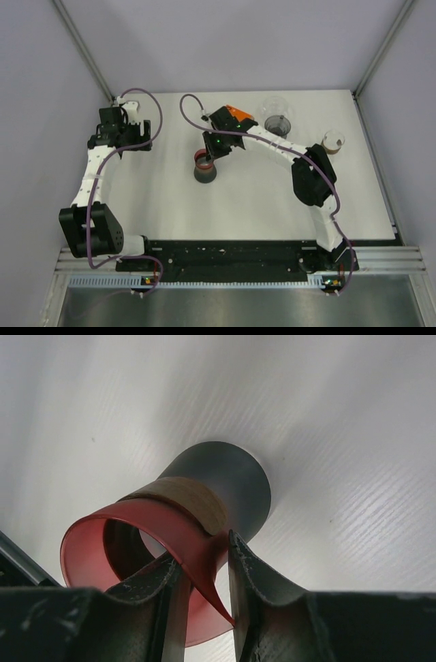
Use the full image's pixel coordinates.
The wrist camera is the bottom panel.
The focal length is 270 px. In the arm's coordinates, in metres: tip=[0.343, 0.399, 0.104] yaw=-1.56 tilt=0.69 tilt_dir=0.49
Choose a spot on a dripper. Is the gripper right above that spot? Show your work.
Dripper: pixel (198, 512)
Spot straight below the gripper: (248, 500)
Gap right in the image ≈ 0.001 m
Gap up in the image ≈ 0.020 m, ignoring height (the point only appears below the landing spot because of the viewpoint)
Image right, in the arm's axes = (cos(yaw), sin(yaw)) = (cos(-1.56), sin(-1.56)) = (0.011, -1.000)
Image up, in the arm's axes = (-sin(yaw), cos(yaw)) = (1.000, 0.011)
Move = gap right × image right + gap up × image up = 0.001 × (0.011, -1.000) + 0.020 × (1.000, 0.011) = (0.020, -0.001) m
Target = tip + move = (0.343, 0.399) + (0.020, -0.001) = (0.363, 0.398) m
Length of the move = √(0.020² + (-0.001)²) = 0.02002 m
Lined up (within 0.02 m)? 0.02002 ≥ 0.02, so no
